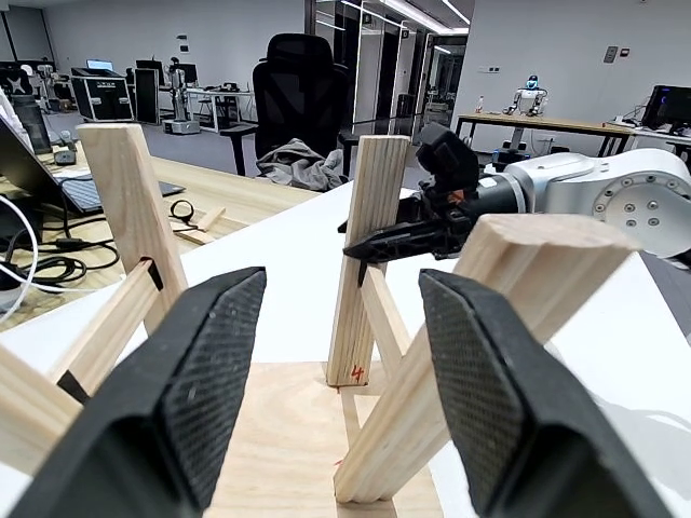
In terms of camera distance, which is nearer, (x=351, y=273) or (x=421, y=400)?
(x=421, y=400)

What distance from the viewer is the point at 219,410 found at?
68mm

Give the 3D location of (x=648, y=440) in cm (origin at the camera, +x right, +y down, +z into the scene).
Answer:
(26.8, 15.3, 28.4)

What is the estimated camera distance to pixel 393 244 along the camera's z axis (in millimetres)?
237

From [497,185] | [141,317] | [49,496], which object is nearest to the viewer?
[49,496]

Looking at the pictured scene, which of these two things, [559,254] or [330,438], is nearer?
[559,254]

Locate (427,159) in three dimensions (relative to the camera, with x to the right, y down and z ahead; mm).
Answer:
(58, -75, 226)

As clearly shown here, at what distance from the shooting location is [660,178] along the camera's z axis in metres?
0.21

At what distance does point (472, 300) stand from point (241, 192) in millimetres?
892

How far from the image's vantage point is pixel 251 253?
1.822 feet

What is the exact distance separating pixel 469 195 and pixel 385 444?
0.581ft

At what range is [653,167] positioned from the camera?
0.21m

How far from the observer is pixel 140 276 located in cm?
19.5

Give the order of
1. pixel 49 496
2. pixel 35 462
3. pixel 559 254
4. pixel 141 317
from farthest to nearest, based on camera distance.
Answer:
pixel 141 317, pixel 35 462, pixel 559 254, pixel 49 496

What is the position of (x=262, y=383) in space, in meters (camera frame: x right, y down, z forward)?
(-0.078, 0.112, 0.315)

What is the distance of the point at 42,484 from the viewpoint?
0.04m

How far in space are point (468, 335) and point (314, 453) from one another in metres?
0.23

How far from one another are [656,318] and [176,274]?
1.911ft

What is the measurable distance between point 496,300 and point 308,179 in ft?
4.96

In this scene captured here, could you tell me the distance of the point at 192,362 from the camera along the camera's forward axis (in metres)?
0.06

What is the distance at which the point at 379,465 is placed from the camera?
0.17m

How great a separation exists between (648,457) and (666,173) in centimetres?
23.4

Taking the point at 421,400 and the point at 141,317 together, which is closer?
the point at 421,400
